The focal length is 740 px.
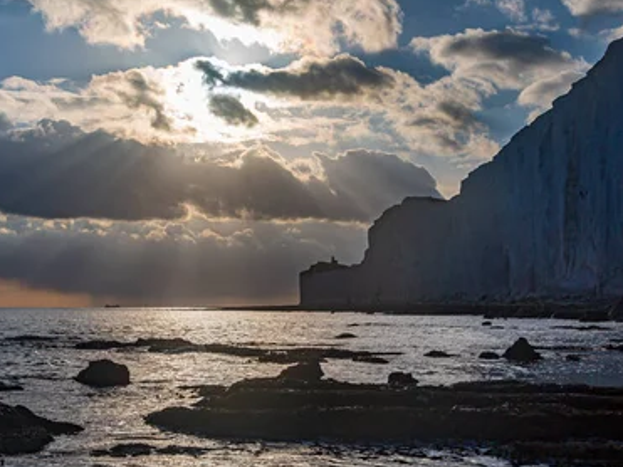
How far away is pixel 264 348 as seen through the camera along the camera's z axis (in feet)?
186

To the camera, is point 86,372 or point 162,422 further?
point 86,372

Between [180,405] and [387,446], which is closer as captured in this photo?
[387,446]

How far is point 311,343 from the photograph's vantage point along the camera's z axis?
2612 inches

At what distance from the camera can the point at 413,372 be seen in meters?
37.4

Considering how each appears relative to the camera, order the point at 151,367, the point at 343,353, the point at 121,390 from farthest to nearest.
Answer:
the point at 343,353
the point at 151,367
the point at 121,390

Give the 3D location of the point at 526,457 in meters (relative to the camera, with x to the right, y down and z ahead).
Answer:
(4.56, 4.78, 16.01)

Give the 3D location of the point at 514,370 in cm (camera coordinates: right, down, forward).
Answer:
(999, 678, 3725)

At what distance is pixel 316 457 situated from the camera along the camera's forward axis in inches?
625

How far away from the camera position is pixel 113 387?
30.3 m

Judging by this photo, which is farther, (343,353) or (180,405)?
(343,353)

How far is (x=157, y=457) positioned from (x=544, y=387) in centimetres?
1620

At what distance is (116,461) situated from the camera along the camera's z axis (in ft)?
48.9

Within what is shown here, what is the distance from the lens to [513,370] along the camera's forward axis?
3727cm

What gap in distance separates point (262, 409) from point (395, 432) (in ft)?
13.5

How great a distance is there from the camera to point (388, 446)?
694 inches

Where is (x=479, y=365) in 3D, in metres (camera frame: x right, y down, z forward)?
(9.05, 7.16, 40.74)

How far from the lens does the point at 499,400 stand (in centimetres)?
2275

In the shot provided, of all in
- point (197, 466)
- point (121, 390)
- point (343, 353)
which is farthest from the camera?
point (343, 353)

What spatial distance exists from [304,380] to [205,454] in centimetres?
1221

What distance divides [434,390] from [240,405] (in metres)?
6.82

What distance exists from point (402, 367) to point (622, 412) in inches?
795

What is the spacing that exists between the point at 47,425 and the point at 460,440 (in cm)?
1057
